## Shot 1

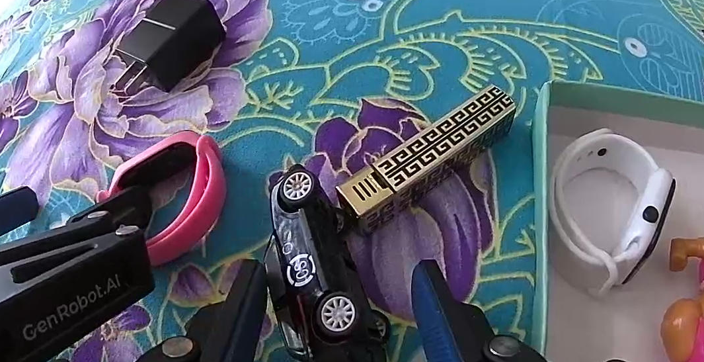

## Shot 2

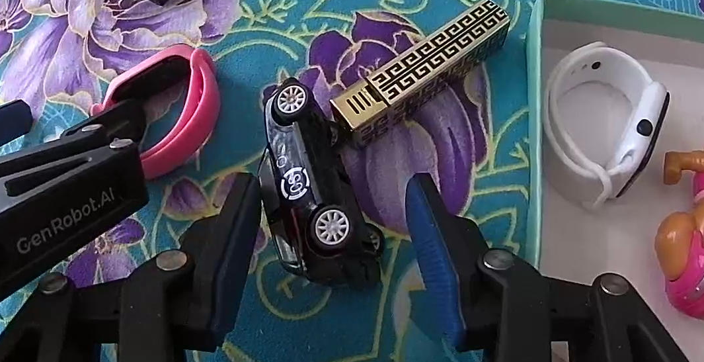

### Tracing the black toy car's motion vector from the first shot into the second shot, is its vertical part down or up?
Up.

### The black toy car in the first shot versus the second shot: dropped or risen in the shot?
Dropped.

